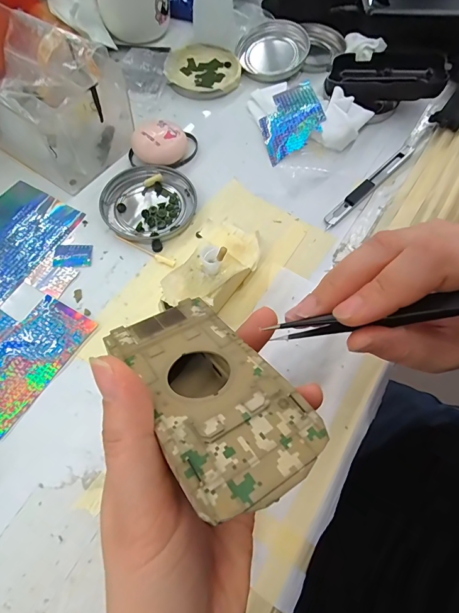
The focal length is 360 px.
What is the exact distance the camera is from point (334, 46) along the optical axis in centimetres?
42.1

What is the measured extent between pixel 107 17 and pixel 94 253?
0.991 ft

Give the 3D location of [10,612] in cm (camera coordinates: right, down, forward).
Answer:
(-11.7, 16.4, 19.1)

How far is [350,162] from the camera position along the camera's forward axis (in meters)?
0.339

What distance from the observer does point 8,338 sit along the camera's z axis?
255mm

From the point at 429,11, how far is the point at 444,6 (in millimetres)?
18

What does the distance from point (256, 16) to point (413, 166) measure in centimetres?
26.4

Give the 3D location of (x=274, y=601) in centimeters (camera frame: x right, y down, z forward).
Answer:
(2.5, 16.2, 19.5)

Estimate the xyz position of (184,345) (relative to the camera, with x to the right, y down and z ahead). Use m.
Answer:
(-0.020, 0.017, 0.155)

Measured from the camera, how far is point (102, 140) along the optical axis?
0.316m

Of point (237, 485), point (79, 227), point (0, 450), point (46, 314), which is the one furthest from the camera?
point (79, 227)

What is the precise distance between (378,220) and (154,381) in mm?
257

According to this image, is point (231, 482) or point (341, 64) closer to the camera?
point (231, 482)

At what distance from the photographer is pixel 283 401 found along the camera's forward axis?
0.128 meters

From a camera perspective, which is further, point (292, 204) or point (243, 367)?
point (292, 204)

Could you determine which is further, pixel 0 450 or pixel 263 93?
pixel 263 93

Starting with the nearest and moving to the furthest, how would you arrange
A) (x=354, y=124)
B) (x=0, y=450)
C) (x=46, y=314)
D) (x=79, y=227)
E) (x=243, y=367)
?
1. (x=243, y=367)
2. (x=0, y=450)
3. (x=46, y=314)
4. (x=79, y=227)
5. (x=354, y=124)

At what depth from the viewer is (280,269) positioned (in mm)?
286

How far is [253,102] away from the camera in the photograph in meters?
0.365

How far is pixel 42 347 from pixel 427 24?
1.622 ft

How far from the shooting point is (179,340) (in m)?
0.157

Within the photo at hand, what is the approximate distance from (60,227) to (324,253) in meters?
0.221

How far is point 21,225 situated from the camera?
0.975ft
